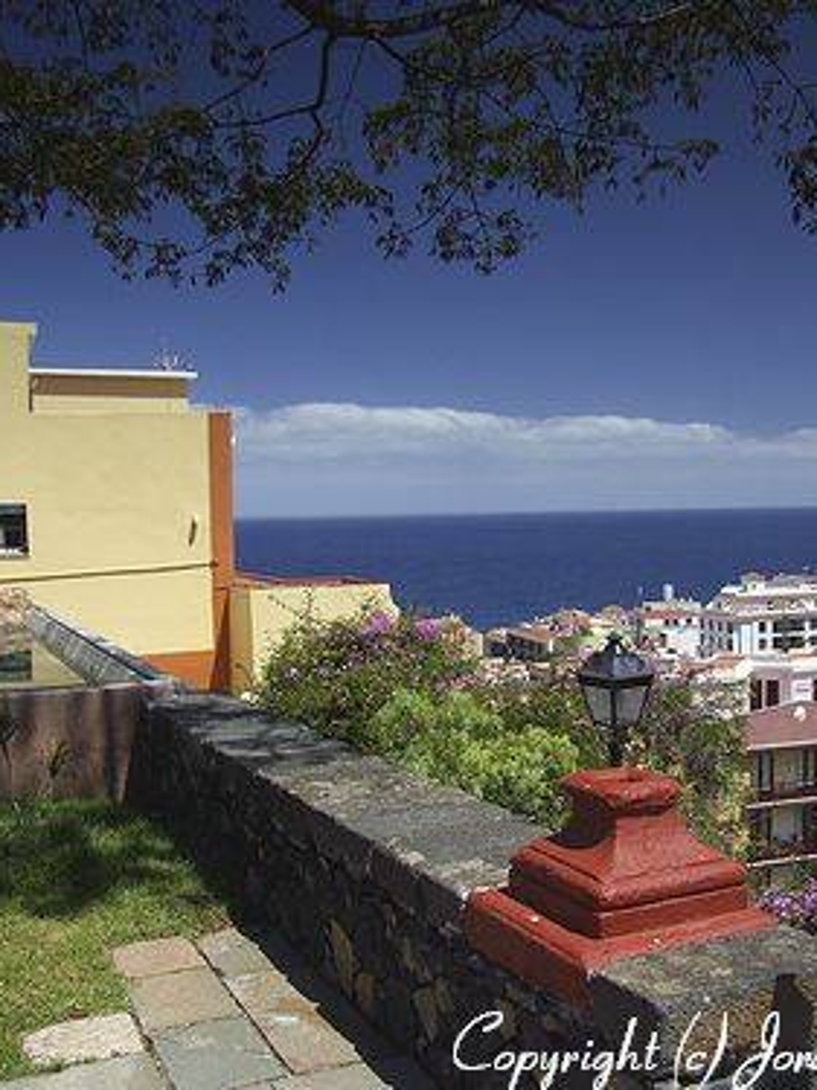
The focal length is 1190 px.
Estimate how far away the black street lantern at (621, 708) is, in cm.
317.2
